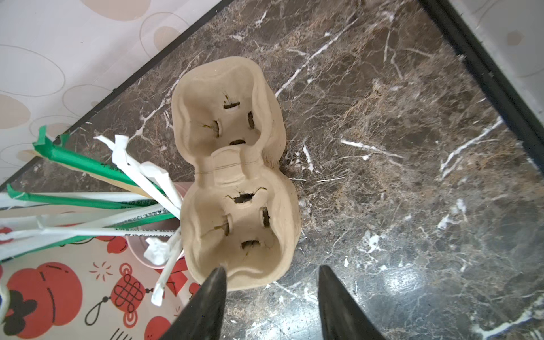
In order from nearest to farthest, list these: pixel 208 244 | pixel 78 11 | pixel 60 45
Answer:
1. pixel 208 244
2. pixel 78 11
3. pixel 60 45

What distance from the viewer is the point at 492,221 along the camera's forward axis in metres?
0.238

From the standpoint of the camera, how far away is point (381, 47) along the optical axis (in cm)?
27.9

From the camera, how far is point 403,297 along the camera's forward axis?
0.845 ft

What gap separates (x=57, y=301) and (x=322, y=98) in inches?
14.32

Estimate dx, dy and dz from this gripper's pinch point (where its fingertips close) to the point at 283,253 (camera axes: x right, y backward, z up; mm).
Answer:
(10, -75, -20)

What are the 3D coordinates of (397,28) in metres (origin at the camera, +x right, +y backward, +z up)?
(0.182, -0.275, 0.190)

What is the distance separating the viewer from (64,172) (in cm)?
42.4

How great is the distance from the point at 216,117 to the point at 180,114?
0.149 feet

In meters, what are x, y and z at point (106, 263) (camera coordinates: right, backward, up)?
(-0.187, -0.216, -0.100)

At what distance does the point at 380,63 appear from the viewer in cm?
27.8

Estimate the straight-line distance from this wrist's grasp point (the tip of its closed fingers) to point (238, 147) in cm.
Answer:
12.4

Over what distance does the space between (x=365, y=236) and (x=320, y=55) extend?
0.867ft

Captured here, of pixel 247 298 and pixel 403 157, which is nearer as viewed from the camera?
pixel 403 157

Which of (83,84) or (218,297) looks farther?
(83,84)

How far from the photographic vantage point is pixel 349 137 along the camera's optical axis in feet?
0.931

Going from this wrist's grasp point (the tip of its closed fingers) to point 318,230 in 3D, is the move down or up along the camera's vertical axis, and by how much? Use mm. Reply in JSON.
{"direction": "down", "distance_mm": 36}

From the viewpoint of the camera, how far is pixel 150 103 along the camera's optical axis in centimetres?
37.5

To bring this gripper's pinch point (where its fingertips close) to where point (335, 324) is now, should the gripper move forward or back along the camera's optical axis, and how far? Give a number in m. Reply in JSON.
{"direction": "back", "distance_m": 0.024}

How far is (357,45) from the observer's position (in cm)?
28.7

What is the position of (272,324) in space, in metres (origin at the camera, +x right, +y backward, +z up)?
(0.001, -0.298, -0.227)

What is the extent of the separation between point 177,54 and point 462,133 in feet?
1.564

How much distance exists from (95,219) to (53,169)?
396 millimetres

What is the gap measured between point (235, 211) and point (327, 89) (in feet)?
0.714

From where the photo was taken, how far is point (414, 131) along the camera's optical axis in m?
0.264

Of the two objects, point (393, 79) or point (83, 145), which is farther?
point (83, 145)

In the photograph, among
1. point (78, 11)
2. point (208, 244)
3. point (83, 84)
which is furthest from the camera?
point (83, 84)
